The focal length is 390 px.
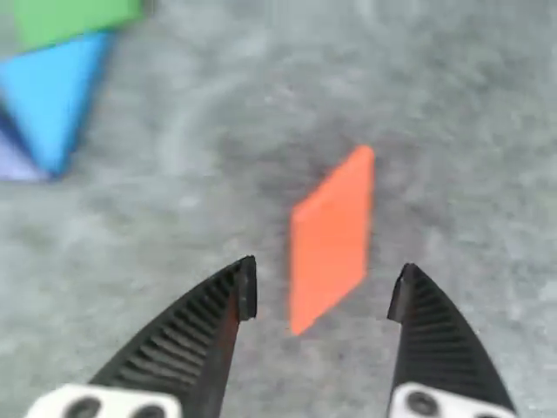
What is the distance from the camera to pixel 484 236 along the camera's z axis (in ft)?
0.512

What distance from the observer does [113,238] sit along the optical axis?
0.473ft

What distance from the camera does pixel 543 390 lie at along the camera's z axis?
0.592 ft

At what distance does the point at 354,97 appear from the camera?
13.7 centimetres

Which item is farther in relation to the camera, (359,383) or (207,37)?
(359,383)

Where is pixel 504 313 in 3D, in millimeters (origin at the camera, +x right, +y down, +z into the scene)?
(97, 46, 167)

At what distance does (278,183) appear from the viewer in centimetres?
14.4

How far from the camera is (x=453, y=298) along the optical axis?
0.535ft

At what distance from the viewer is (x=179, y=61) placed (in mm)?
129

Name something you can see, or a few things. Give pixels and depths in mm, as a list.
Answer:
- orange parallelogram (331, 238): 146 mm
- blue triangle (52, 87): 122 mm

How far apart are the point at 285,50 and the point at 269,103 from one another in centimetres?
1.7

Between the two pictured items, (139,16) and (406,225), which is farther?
(406,225)

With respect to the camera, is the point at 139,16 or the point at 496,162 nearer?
the point at 139,16

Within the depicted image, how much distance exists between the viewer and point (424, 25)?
0.434 feet

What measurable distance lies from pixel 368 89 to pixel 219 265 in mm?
84

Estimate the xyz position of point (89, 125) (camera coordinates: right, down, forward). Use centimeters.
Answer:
(-6.2, -2.6, 13.3)

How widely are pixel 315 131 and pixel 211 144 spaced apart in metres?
0.037

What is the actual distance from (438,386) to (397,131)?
3.52 inches
